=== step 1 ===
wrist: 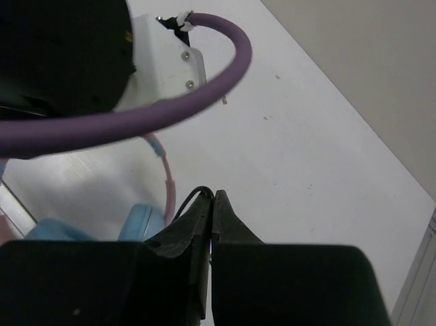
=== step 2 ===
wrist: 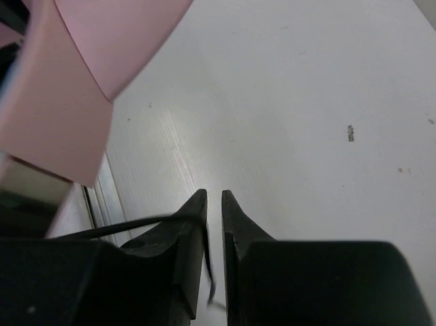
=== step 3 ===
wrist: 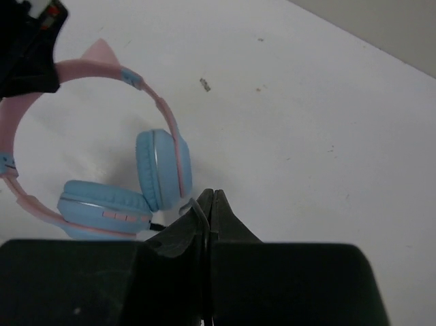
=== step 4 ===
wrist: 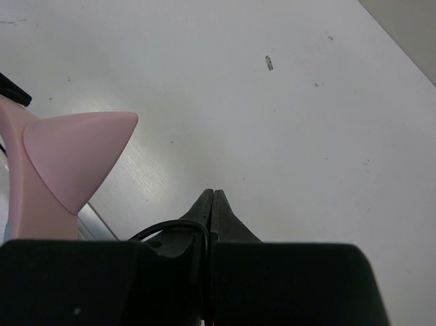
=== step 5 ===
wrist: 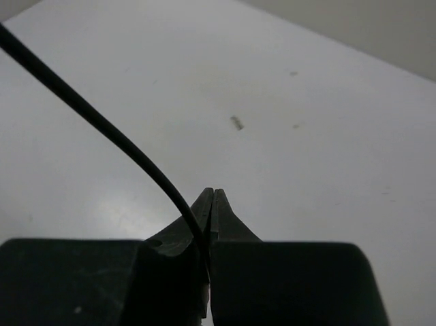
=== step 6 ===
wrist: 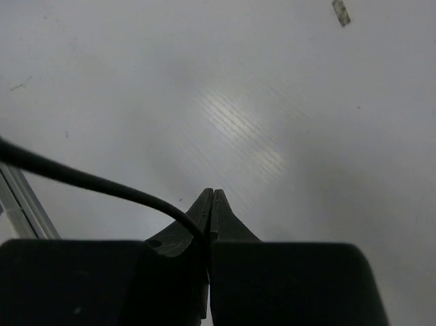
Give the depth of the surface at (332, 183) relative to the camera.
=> roughly 232mm
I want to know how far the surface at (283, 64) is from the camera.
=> roughly 262mm
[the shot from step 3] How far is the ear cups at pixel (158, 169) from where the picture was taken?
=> roughly 280mm
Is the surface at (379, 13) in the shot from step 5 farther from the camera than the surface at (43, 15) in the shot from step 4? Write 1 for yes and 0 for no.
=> 1
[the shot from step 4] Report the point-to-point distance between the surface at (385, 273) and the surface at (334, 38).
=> roughly 462mm
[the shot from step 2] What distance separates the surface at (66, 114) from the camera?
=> roughly 74mm
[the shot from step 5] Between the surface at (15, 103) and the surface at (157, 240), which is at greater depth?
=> the surface at (15, 103)
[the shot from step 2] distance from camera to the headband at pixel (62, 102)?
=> roughly 73mm
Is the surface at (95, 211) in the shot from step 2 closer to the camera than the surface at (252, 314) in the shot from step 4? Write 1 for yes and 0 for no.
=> 0
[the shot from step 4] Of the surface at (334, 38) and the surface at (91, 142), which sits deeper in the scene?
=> the surface at (334, 38)
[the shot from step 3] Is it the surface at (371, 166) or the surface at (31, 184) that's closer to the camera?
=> the surface at (31, 184)
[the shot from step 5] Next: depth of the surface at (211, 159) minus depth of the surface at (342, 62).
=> roughly -119mm
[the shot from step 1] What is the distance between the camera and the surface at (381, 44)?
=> roughly 574mm
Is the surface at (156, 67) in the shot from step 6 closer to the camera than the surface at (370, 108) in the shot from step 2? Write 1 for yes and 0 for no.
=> 1
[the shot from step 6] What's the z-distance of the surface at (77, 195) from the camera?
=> roughly 314mm
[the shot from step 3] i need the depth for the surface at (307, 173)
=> roughly 454mm
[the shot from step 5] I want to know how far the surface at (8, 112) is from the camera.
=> roughly 440mm
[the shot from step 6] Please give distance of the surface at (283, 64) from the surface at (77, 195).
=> roughly 274mm
